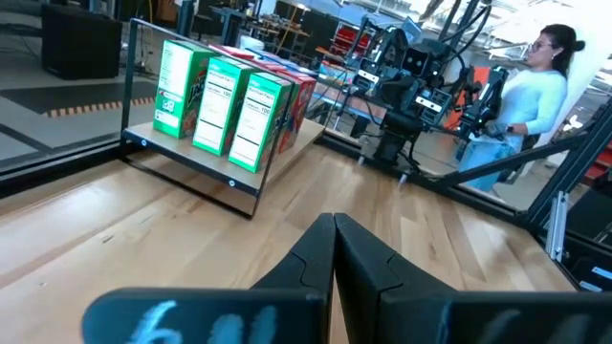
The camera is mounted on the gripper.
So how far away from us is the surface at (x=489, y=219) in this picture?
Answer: 68.8 cm
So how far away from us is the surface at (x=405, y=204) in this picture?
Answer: 61.1 cm
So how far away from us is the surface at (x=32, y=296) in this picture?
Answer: 22.2 cm
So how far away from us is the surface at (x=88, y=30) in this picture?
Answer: 280.8 cm
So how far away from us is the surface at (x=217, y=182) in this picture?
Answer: 44.4 cm
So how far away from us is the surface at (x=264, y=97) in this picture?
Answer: 37.3 cm
